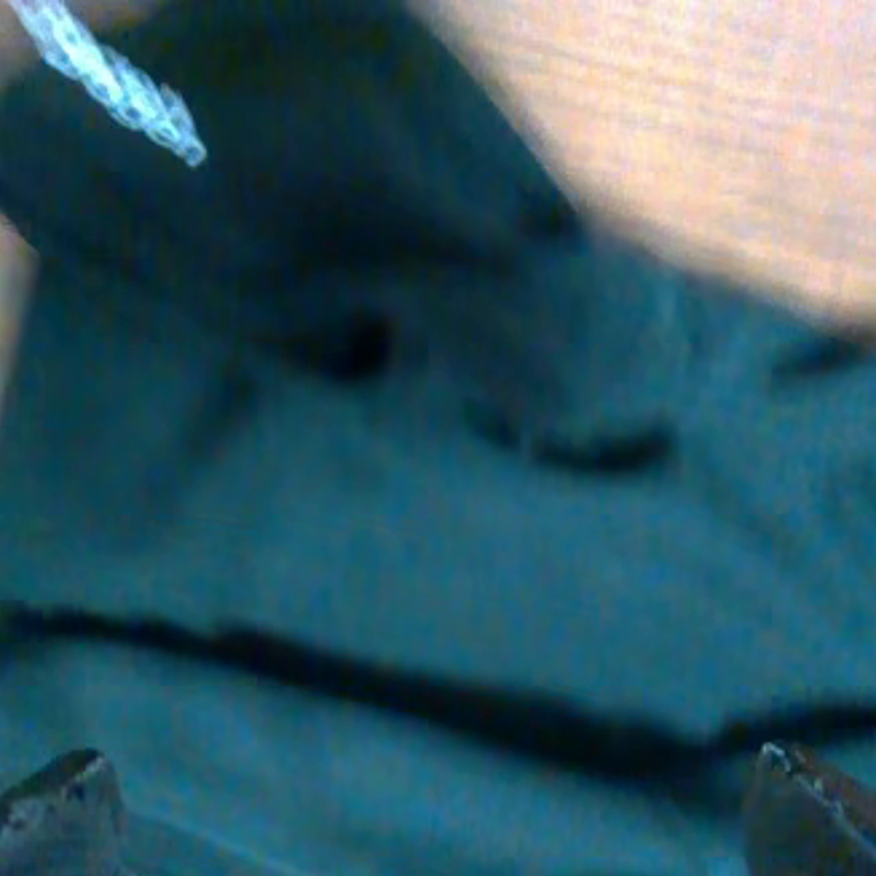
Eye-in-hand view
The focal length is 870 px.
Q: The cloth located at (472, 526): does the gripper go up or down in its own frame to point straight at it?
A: To aim directly at the cloth located at (472, 526), the end effector must shift, in its own frame, down.
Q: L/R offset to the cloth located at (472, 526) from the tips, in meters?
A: Looks like 0.010 m to the right.
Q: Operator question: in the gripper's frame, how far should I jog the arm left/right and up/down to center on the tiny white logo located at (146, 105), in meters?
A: You'd move 0.064 m to the left and 0.063 m up.
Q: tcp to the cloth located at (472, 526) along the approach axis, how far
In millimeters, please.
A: Approximately 125 mm.
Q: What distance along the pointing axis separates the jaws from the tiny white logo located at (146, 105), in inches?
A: Something like 5.5 in.
